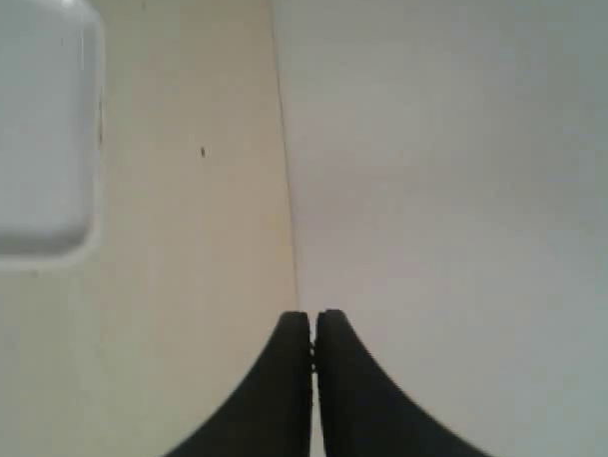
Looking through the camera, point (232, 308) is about 40.7 cm away.
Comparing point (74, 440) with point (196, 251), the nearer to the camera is point (74, 440).
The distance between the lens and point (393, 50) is 40.7 cm.
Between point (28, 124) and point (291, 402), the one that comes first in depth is point (291, 402).
